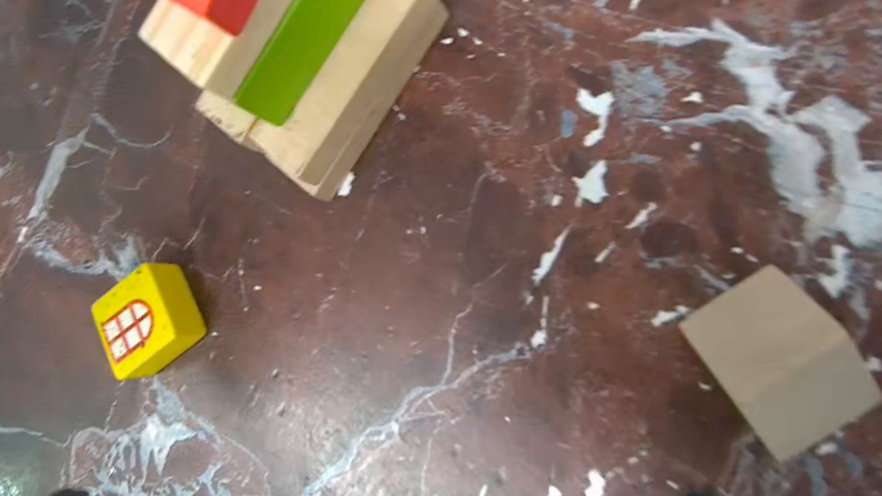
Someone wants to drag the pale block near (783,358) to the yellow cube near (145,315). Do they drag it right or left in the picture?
left

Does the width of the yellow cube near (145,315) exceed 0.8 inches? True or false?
true

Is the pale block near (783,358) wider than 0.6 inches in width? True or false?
true

